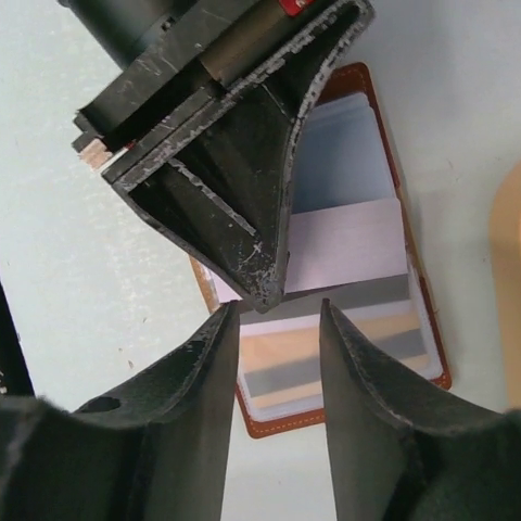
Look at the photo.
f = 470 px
How far does the TCP still need to travel forward to reach the level of the card holder at [354, 259] (cm)? Tell me briefly.
5 centimeters from the fingertips.
What's the horizontal offset of the card holder at [354, 259] from the tool tip in this view (cm)? Tell me briefly.
3 centimeters to the right, more or less.
